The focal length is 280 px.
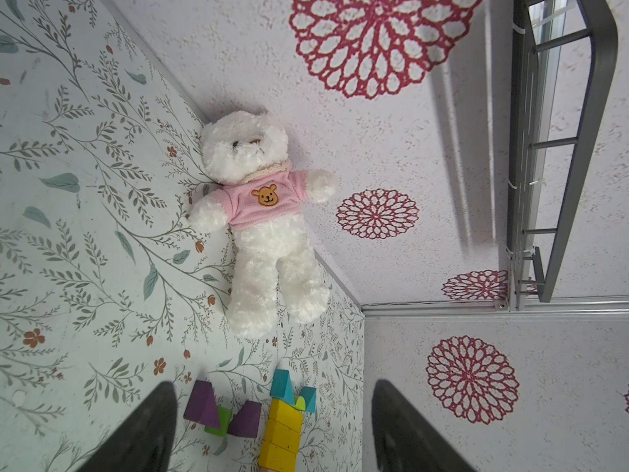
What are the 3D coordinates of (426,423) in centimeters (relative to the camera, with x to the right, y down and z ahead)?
(2.9, 4.6, 7.8)

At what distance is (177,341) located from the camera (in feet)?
1.041

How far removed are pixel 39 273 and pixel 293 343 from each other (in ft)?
1.345

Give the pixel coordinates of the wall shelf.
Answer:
(588,119)

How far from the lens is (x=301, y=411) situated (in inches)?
20.56

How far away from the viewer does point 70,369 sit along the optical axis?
0.221 meters

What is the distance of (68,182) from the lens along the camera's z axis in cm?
24.0

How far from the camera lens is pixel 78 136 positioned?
0.831 ft

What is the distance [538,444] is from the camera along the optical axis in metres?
0.740

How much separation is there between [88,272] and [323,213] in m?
0.463

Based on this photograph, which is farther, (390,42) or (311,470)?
(311,470)

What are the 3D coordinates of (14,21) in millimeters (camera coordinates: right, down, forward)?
(-272, -184, 220)

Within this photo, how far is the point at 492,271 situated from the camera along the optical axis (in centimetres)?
75.8

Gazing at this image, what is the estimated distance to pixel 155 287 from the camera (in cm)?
30.3

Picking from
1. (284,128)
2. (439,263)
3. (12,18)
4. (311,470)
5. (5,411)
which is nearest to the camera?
(5,411)

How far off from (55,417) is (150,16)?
0.433 metres

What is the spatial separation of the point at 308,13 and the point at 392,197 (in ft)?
1.114

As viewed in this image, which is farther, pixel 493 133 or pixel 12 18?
pixel 493 133
